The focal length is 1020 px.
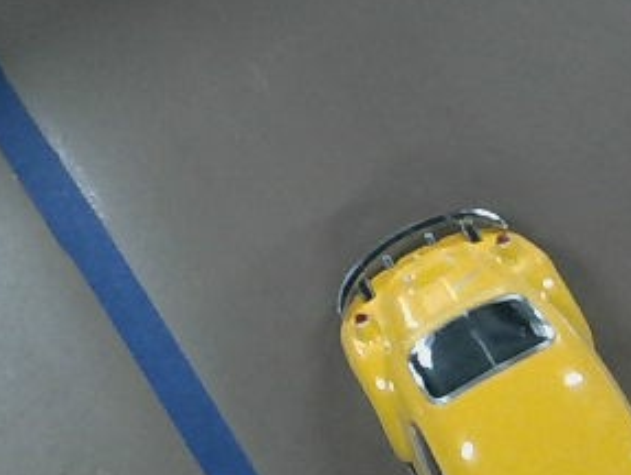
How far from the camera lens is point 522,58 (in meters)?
0.235

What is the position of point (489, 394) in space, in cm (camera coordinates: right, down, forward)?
(3.2, 2.9, 19.1)

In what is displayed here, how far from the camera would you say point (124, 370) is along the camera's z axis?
232 mm

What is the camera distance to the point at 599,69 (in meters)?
0.234

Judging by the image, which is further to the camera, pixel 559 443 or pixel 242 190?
pixel 242 190

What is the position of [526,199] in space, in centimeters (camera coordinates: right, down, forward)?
(4.8, -0.9, 23.2)

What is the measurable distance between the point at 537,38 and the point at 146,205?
0.324 ft

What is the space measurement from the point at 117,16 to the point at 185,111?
1.11 inches

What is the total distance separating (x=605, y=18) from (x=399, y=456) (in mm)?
111

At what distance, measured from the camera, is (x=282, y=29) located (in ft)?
0.777

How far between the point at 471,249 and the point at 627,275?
41 millimetres

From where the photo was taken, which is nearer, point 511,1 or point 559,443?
point 559,443

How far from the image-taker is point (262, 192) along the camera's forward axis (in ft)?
0.768

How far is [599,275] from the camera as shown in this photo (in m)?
0.230

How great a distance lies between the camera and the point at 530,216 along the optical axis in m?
0.232

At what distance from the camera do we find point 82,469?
0.230 meters

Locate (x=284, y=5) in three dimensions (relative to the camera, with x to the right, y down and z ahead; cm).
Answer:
(-0.7, -5.5, 23.7)

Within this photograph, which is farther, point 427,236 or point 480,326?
point 427,236

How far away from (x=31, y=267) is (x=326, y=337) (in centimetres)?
7.0

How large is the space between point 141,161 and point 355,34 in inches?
2.28

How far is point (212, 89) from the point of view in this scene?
23.6cm
